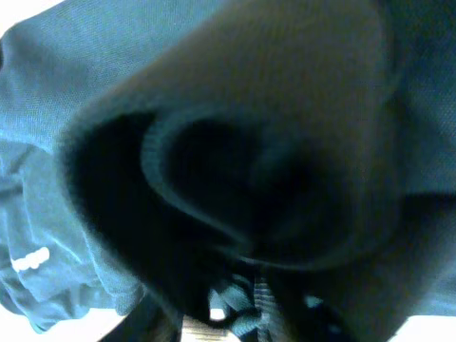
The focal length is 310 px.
Operator: Say how far the tool tip is from the fabric seen at (347, 123). [mm]
Robot: Close to 59 millimeters.
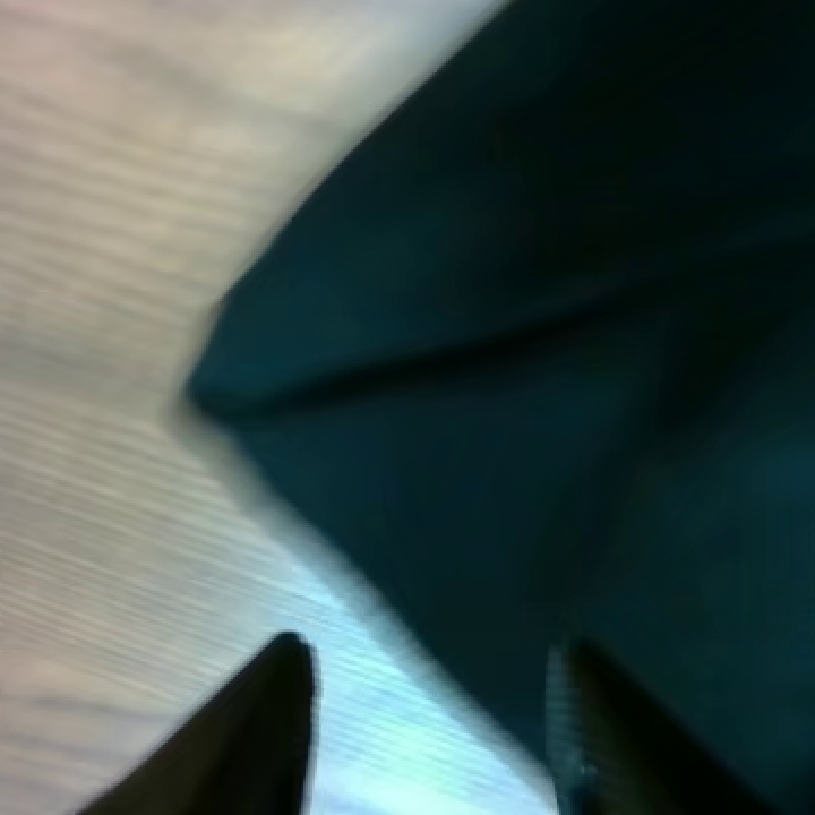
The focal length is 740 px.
Operator: Say how far the tool tip is from the dark fabric seen at (680, 363). [mm]
Robot: Close to 68 millimeters.
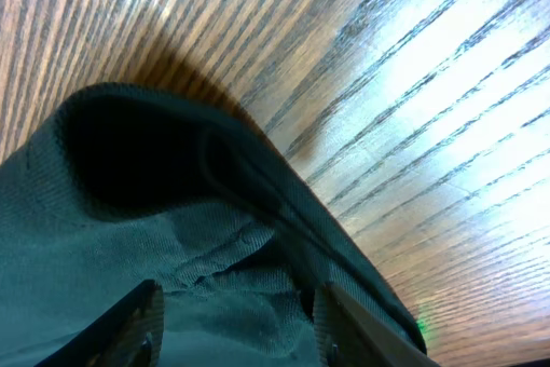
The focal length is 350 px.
Operator: Say how far the tool tip is from the dark fabric seen at (143, 192). [mm]
Robot: Close to 41 millimeters.
